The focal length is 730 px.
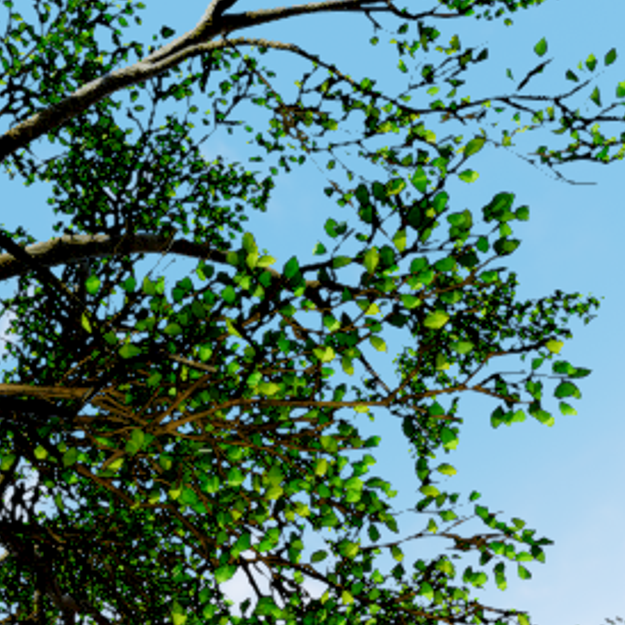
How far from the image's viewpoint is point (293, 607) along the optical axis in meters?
4.82

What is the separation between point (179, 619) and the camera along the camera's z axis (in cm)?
431

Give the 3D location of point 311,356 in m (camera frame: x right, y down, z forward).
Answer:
(-0.03, 0.36, 5.34)

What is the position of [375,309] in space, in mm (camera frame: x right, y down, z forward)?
(360, 20, 4561)

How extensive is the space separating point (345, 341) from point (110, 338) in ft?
5.83

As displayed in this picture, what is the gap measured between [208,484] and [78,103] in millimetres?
5180

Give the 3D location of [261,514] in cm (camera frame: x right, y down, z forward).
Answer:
(-36, 137, 472)

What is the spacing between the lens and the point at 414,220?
4.63 meters

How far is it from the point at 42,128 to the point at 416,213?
16.7 feet

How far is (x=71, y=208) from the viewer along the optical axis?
425 inches

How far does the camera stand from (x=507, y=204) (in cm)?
446

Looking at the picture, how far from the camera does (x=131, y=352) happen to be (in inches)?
177

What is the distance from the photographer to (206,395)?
5.18 metres

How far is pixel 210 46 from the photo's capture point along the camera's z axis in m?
8.28

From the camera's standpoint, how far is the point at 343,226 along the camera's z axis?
4.43m
